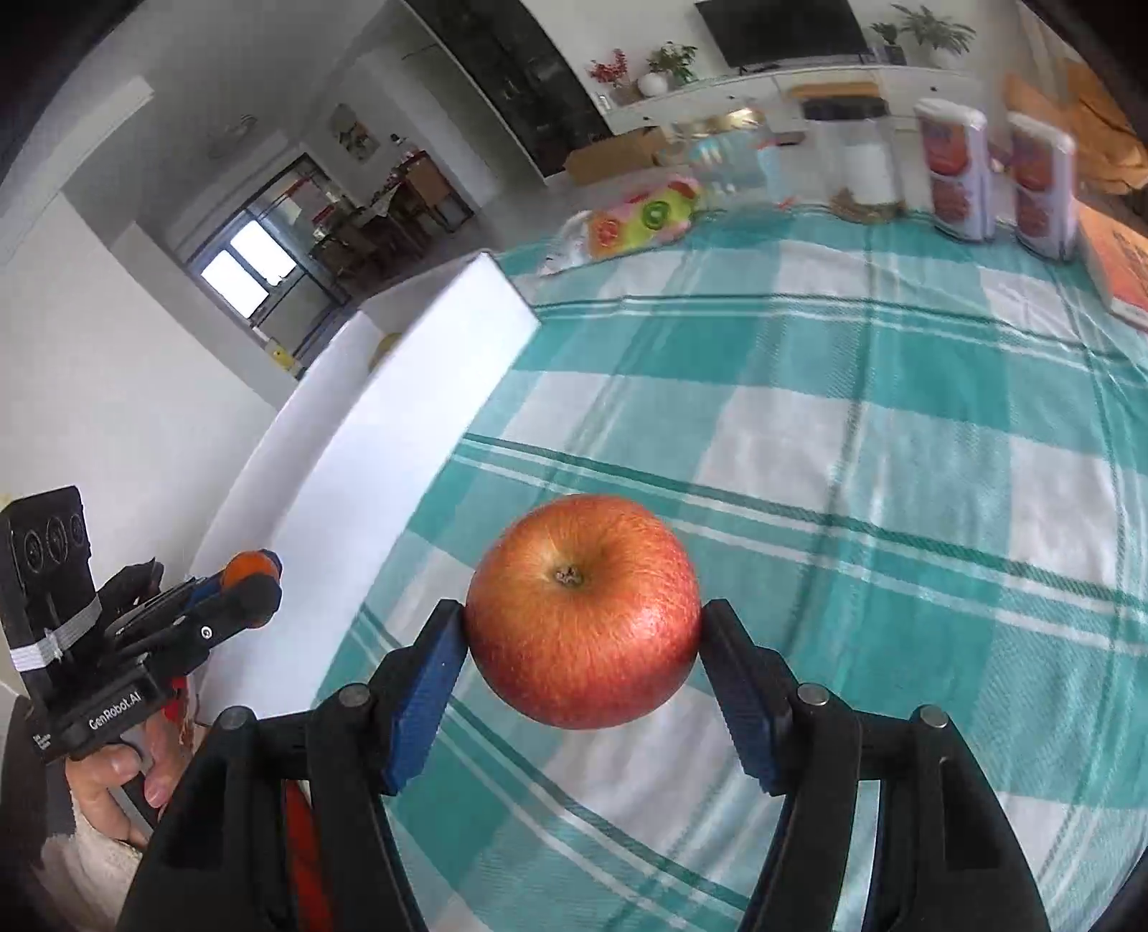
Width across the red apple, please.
Roughly 5.8 centimeters.
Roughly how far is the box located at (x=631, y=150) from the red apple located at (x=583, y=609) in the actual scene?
The distance is about 284.0 centimeters.
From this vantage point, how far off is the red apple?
9.5 centimeters from the camera.
